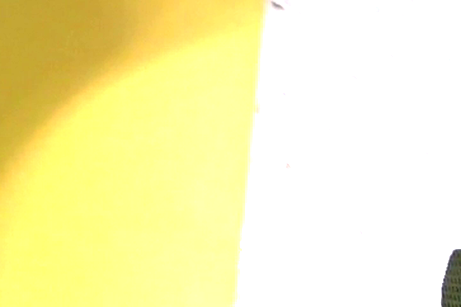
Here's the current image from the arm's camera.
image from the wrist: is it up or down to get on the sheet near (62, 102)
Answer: up
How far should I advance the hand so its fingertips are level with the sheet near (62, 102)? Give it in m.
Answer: 0.024 m
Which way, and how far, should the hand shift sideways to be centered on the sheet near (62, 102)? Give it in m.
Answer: 0.034 m left
